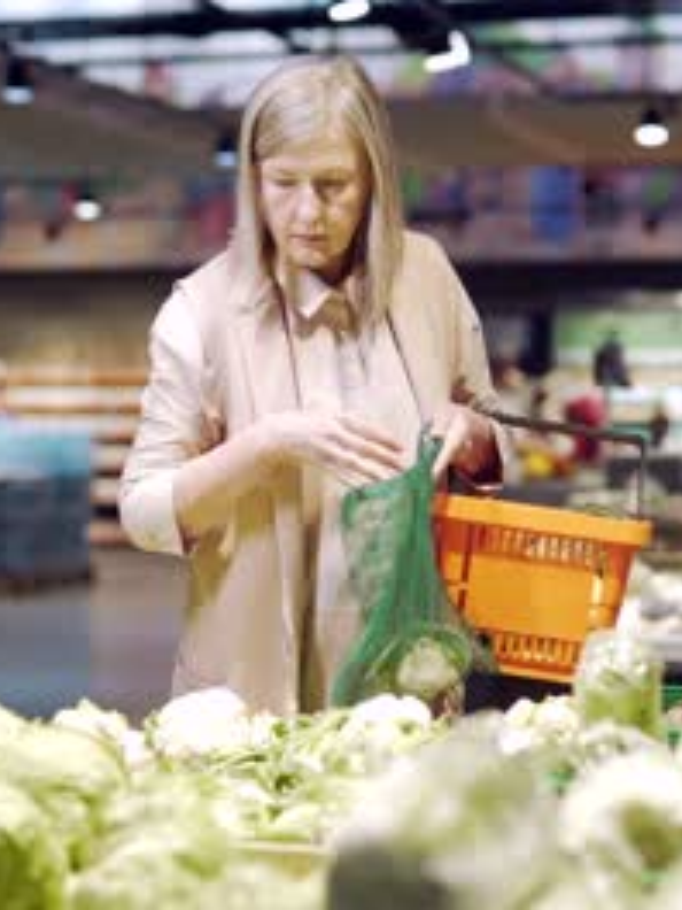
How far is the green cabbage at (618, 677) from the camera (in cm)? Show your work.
Edges: (618, 629), (618, 725)
True span ≈ 9.7 cm
Apparent span = 725 − 629 = 96 px
Focal length ≈ 2300 px
Depth = focal length × true span ÷ apparent span = 2300 × 9.7 ÷ 96 = 232.4 cm
